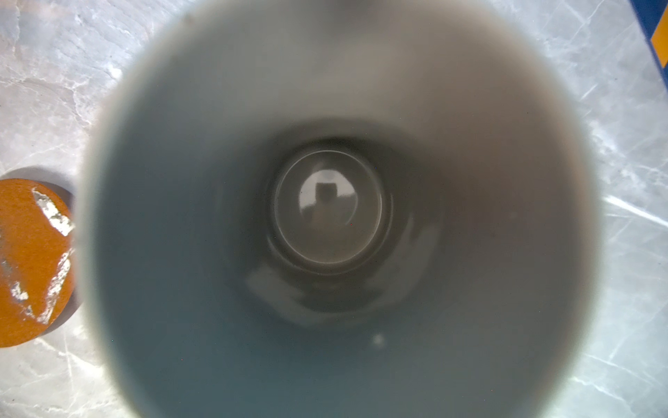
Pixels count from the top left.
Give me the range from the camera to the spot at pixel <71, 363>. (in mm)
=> 167 millimeters.
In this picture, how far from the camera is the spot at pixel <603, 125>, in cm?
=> 16.1 centimeters.
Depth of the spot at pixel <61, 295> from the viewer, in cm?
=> 15.9 centimeters.
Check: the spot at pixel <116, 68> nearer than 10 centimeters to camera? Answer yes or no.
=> No.
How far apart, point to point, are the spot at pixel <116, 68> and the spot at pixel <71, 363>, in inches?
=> 8.2 inches.
